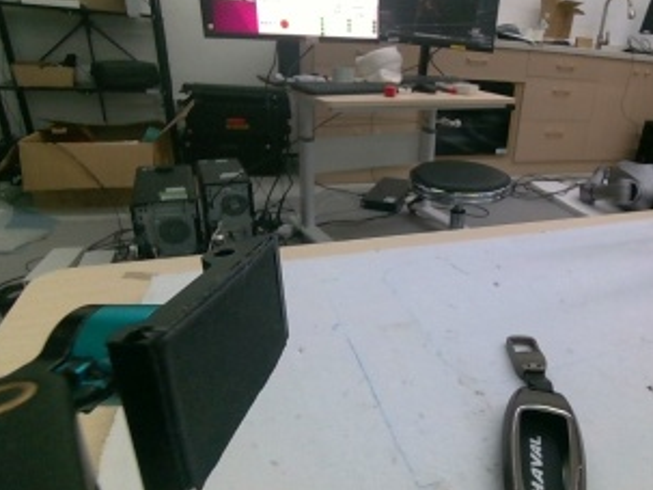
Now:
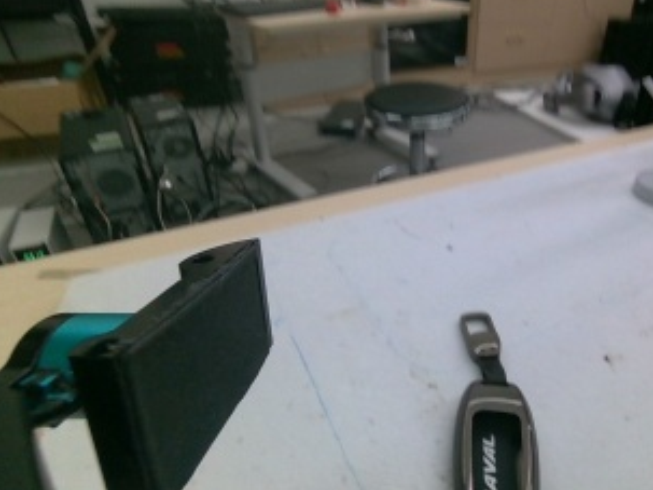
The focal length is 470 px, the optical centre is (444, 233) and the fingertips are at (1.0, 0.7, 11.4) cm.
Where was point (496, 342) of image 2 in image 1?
[542, 360]
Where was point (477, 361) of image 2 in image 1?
[523, 376]
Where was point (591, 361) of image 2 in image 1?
[635, 389]
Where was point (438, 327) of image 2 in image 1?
[485, 345]
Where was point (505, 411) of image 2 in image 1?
[552, 413]
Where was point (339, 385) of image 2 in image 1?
[391, 382]
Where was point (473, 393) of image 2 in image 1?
[519, 399]
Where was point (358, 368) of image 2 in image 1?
[410, 370]
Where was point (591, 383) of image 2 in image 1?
[635, 407]
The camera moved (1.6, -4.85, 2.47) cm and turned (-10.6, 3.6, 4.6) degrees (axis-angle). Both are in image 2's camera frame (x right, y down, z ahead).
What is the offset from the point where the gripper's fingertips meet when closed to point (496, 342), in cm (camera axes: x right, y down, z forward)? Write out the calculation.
Match in image 1: (542, 360)
Lens distortion: small
With the camera's turn undone = (542, 360) rotated by (10.6, -3.6, -4.6) degrees = (515, 263)
Parallax in y = 263 - 342 = -79 px
Pixels from centre = 263 - 233 = 30 px
Depth = (focal length · move down - pixels from centre · move ahead) / parallax = (470 · (-4.85) - 30 · 2.47) / (-79) = (-2279.5 - 74.1) / (-79) = -2353.6 / (-79) = 29.8 cm
Right of the camera = (x - centre x) · depth / focal length = (496 - 444) · 29.8 / 470 = 3.3 cm
Down from the camera = (y - centre y) · depth / focal length = (342 - 233) · 29.8 / 470 = 6.9 cm
Offset = (right, down, depth) - fingertips = (3.3, 6.9, 29.8) - (1.0, 0.7, 11.4) = (2.3, 6.2, 18.4) cm
Between the fingers? no
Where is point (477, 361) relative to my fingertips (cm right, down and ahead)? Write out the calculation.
Match in image 1: (523, 376)
Lens distortion: small
With the camera's turn undone = (523, 376) rotated by (10.6, -3.6, -4.6) degrees = (498, 279)
Parallax in y = 279 - 361 = -82 px
Pixels from centre = 279 - 233 = 46 px
Depth = (focal length · move down - pixels from centre · move ahead) / parallax = (470 · (-4.85) - 46 · 2.47) / (-82) = (-2279.5 - 113.62) / (-82) = -2393.12 / (-82) = 29.2 cm
Right of the camera = (x - centre x) · depth / focal length = (477 - 444) · 29.2 / 470 = 2.1 cm
Down from the camera = (y - centre y) · depth / focal length = (361 - 233) · 29.2 / 470 = 8.0 cm
Offset = (right, down, depth) - fingertips = (2.1, 8.0, 29.2) - (1.0, 0.7, 11.4) = (1.1, 7.3, 17.8) cm
Between the fingers? no
